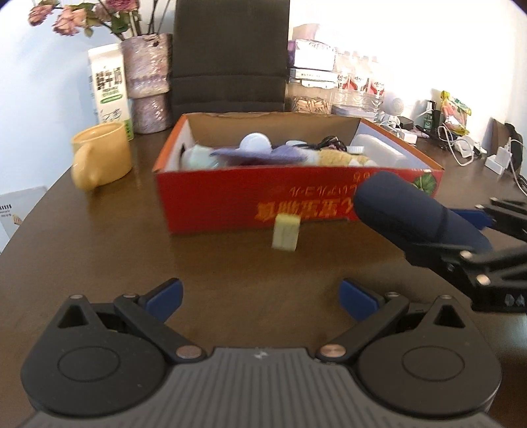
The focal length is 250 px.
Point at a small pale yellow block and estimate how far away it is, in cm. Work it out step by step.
Location: (286, 232)
Endpoints: (273, 230), (298, 234)
Apparent span = sqrt((298 - 273)**2 + (234 - 230)**2) = 25 px
True span ~ 2.3 cm
Distance = focal length * true span / apparent span = 250 * 2.3 / 25 = 23.0 cm
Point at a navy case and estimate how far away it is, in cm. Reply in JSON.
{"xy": [411, 212], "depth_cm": 14.6}
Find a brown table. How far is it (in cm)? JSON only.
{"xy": [98, 263], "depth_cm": 19.9}
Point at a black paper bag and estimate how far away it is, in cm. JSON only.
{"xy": [231, 56], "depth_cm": 44.9}
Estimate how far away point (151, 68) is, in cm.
42.5
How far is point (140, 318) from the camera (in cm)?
7.3
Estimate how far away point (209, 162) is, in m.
0.252
